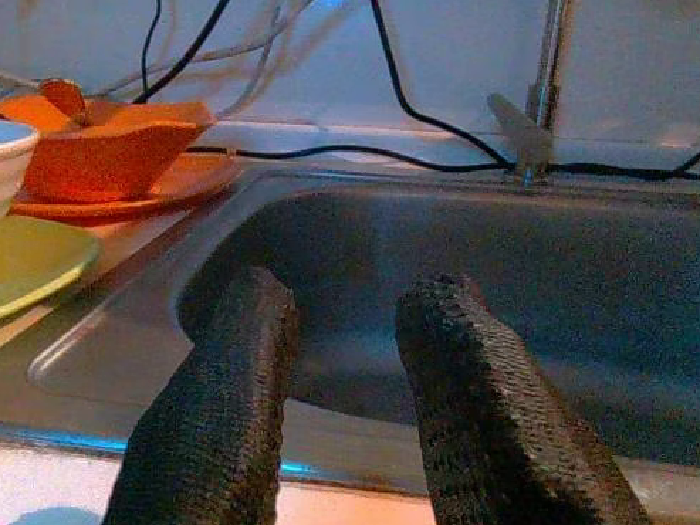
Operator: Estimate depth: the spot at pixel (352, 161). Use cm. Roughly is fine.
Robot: The camera is 53 centimetres from the spot at pixel (352, 161).
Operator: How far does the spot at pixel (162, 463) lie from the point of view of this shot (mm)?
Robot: Estimated at 59 millimetres.
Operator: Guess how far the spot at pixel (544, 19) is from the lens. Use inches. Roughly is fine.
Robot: 19 inches from the camera.
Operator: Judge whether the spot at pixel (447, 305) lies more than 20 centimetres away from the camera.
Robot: No
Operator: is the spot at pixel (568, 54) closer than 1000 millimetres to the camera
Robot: Yes
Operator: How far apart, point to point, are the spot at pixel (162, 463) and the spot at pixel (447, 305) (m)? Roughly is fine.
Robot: Looks like 0.05 metres.
